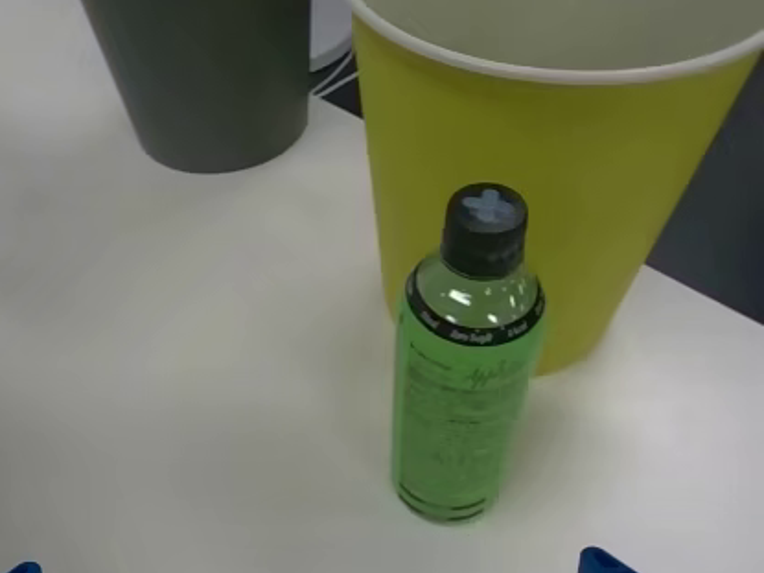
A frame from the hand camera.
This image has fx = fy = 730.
Input: If the photo were flipped horizontally, which side would the yellow cup be on, left or right?
Output: left
Input: To move the yellow cup off the picture by the shortest route, should it be slid left or right?
Output: right
